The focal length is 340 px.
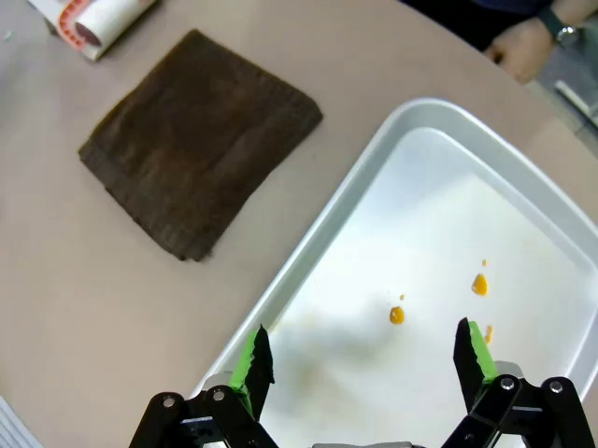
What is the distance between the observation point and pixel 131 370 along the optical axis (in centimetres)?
23.5

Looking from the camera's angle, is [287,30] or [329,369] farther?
[287,30]

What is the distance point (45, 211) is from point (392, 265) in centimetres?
30.8

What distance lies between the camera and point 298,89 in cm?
27.0

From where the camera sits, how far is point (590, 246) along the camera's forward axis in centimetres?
23.5

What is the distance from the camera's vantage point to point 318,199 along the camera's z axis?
0.254m

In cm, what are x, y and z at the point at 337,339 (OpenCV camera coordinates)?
(3.1, 7.6, 23.6)

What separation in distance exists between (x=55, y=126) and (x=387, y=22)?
0.346 meters

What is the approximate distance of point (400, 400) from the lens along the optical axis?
0.744 ft

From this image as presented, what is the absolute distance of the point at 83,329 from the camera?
0.789ft

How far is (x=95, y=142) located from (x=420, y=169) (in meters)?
0.277

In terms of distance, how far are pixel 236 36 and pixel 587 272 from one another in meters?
0.403

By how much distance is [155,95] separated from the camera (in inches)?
10.40

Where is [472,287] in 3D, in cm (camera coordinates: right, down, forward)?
(13.9, 4.2, 23.9)

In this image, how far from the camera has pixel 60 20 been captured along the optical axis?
22.2 centimetres

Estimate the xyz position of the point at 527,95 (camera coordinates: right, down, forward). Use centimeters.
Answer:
(23.7, -14.1, 26.9)

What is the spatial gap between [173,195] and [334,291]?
13.9cm

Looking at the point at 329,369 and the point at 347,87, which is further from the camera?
the point at 347,87

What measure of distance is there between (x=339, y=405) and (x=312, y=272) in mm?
102

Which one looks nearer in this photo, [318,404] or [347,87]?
[318,404]

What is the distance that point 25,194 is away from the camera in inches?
10.33
